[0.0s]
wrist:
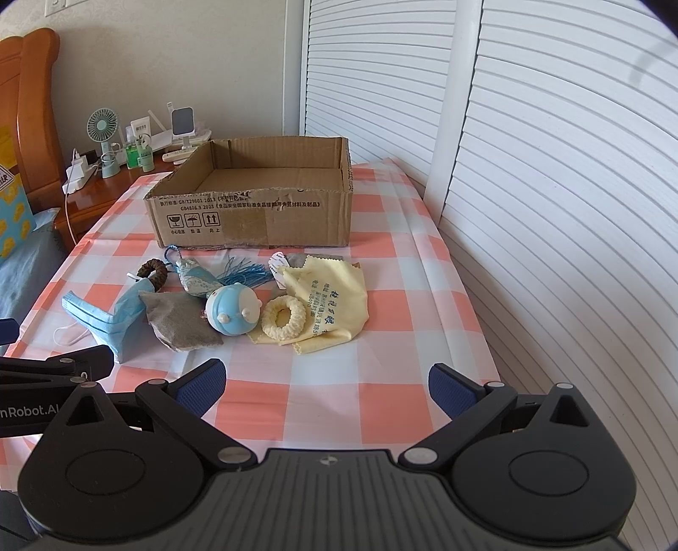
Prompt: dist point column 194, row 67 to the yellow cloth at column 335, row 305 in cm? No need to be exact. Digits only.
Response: 102

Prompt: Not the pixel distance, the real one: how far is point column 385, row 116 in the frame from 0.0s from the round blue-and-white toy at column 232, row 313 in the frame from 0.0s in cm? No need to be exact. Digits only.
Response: 57

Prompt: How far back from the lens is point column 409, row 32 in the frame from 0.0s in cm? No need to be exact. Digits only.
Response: 44

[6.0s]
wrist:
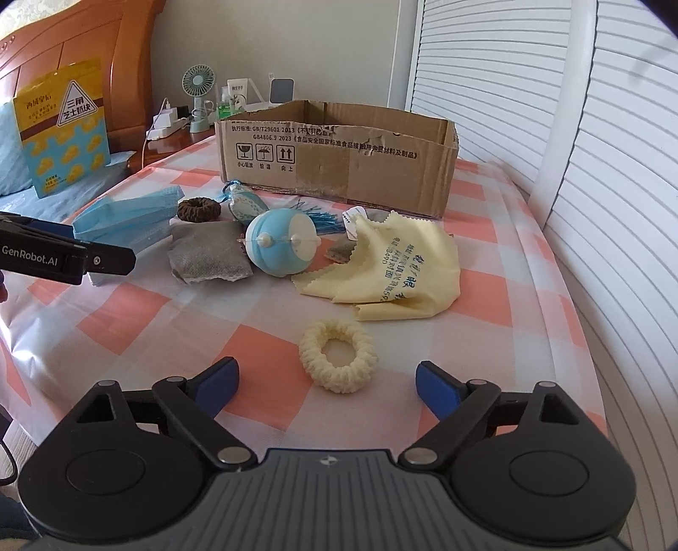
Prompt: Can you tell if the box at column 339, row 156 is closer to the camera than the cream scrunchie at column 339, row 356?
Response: no

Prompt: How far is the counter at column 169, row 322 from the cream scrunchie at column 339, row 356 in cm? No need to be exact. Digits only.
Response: 11

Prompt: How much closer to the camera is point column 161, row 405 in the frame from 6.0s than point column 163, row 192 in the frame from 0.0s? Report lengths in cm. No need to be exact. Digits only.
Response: 30

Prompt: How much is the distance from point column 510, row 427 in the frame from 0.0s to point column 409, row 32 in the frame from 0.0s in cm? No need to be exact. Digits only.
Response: 66

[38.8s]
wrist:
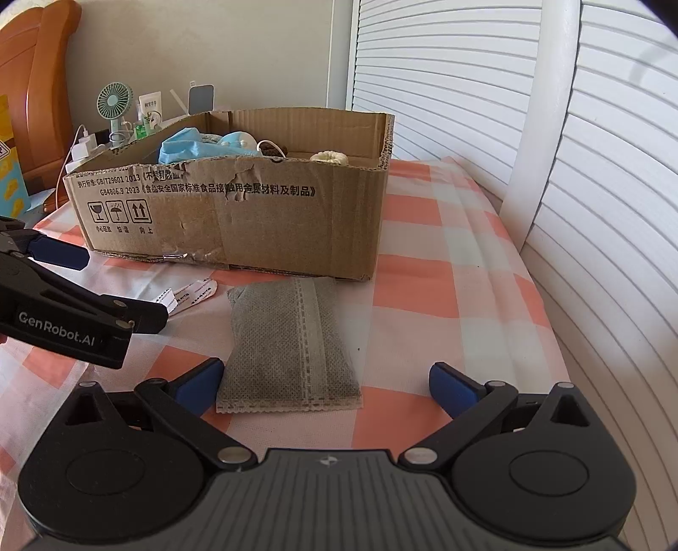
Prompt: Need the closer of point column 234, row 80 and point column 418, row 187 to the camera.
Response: point column 418, row 187

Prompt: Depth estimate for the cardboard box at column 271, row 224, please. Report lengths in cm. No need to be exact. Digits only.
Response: 18

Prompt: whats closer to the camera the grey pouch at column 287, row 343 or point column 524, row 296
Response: grey pouch at column 287, row 343

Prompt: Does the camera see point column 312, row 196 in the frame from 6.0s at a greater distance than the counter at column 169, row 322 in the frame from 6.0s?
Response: yes

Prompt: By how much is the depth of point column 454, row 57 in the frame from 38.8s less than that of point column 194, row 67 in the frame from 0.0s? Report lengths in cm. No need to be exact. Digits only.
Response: 43

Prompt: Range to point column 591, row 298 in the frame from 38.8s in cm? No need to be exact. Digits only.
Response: 21

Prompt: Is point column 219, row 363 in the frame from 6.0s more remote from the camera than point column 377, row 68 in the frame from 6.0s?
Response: no

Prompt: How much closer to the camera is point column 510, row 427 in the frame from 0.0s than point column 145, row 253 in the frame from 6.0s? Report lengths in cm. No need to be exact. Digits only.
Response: 16

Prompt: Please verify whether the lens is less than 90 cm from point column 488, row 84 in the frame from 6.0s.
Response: yes

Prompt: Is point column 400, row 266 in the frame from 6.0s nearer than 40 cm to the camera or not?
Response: yes

